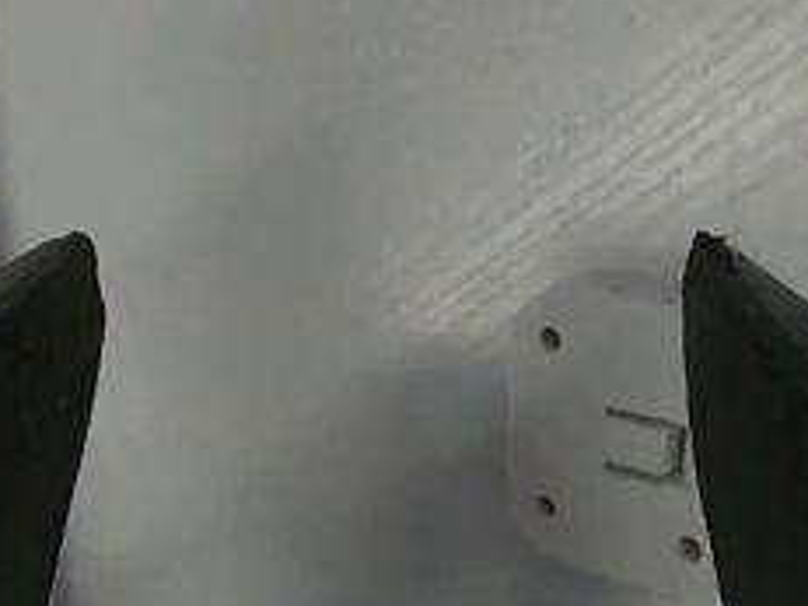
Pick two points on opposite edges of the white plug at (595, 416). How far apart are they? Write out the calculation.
Actual size ≈ 6.8 cm
Edge pixels: (579, 278), (616, 580)
Size in pixels = √((616 − 579)² + (580 − 278)²) = 304 px
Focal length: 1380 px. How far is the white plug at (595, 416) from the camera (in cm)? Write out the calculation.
Depth = focal length × actual size / size in pixels = 1380 × 6.8 / 304 = 30.9 cm
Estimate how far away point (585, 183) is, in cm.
31.8
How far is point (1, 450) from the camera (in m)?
0.118
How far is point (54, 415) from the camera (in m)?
0.135
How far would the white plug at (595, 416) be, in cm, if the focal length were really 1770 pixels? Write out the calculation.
Depth = focal length × actual size / size in pixels = 1770 × 6.8 / 304 = 39.6 cm
